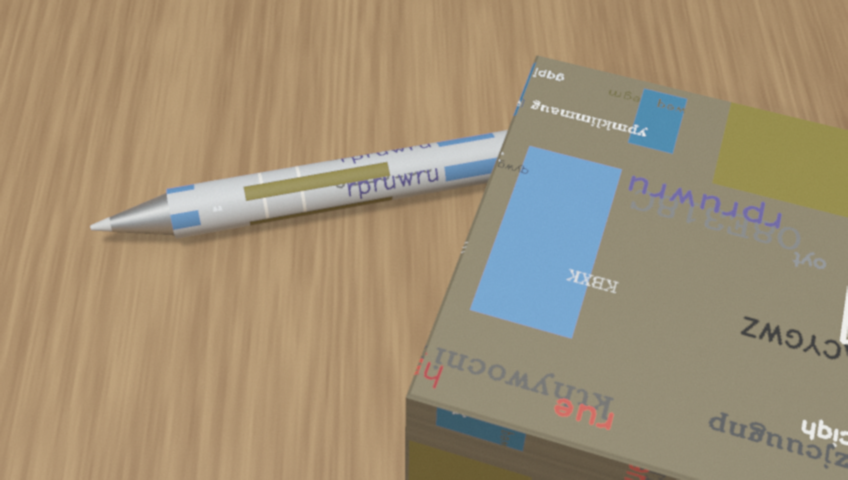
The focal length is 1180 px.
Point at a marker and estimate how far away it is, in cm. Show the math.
Pixel: (312, 188)
Edge pixels: (296, 166), (304, 215)
Apparent span = sqrt((304 - 296)^2 + (215 - 166)^2) = 50 px
Physical span ≈ 1.4 cm
Distance from the camera = focal length * physical span / apparent span = 1180 * 1.4 / 50 = 33.0 cm
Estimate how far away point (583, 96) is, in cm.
27.6
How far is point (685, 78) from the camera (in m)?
0.36
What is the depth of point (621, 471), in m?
0.23
